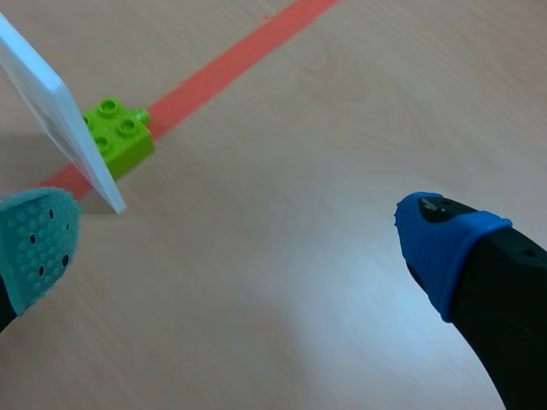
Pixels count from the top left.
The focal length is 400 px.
<question>Distance from camera to the small green brick at (118, 132): does it exceed 0.08 m?</question>
<answer>Yes.</answer>
<question>Between the spot at pixel (383, 32) and the spot at pixel (446, 218), which is at greater depth?</question>
<answer>The spot at pixel (383, 32).</answer>
<question>Hey, which is nearer the camera, the spot at pixel (447, 266) or the spot at pixel (370, 340)?</question>
<answer>The spot at pixel (447, 266).</answer>
